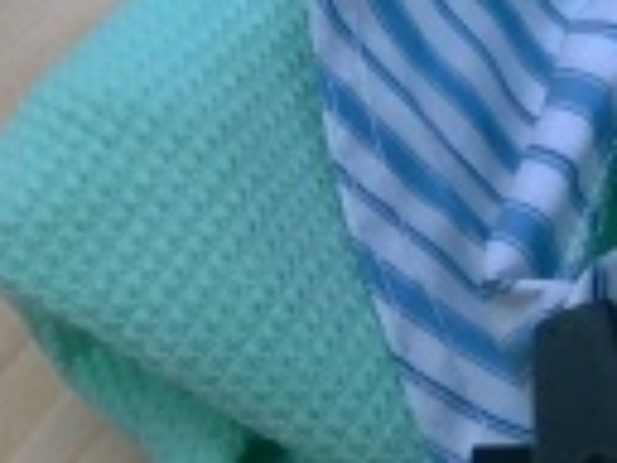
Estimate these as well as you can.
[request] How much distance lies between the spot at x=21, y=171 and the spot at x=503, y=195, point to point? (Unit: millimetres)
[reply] Around 51 mm.
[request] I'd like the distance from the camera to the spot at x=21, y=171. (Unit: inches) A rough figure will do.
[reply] It's roughly 5 in from the lens.
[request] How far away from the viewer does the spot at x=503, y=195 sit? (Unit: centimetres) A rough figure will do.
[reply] About 11 cm.
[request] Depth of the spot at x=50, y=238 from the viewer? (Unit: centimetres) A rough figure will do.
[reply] Somewhere near 12 cm.
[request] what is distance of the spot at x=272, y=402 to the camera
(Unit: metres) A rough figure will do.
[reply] I'd say 0.10 m.
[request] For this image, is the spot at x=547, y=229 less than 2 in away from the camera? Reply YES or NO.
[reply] NO
